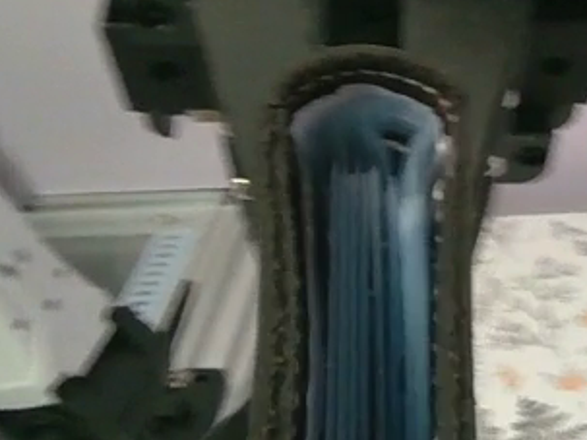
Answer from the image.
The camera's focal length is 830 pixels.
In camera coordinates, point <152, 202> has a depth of 822 millimeters.
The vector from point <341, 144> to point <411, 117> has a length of 9 millimeters.
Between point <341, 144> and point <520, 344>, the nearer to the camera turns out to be point <341, 144>.
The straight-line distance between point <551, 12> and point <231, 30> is 67 millimeters.
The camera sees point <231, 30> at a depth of 136 millimeters.
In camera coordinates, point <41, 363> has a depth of 444 millimeters.
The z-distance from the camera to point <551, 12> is 160 millimeters.
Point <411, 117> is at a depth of 94 millimeters.
